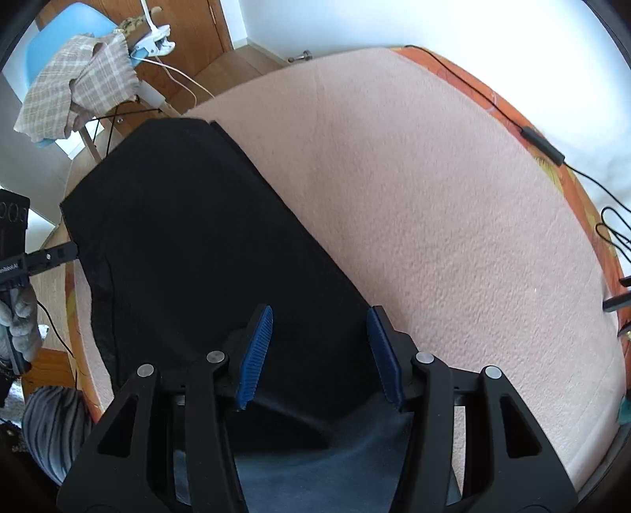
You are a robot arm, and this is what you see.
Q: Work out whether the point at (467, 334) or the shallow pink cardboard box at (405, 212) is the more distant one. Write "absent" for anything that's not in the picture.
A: absent
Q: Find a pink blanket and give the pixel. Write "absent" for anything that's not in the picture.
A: (453, 221)
